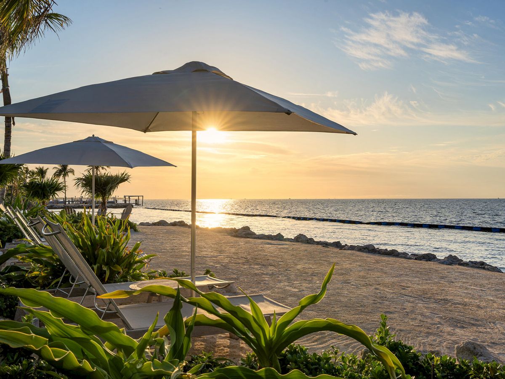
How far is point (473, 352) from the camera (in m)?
3.158
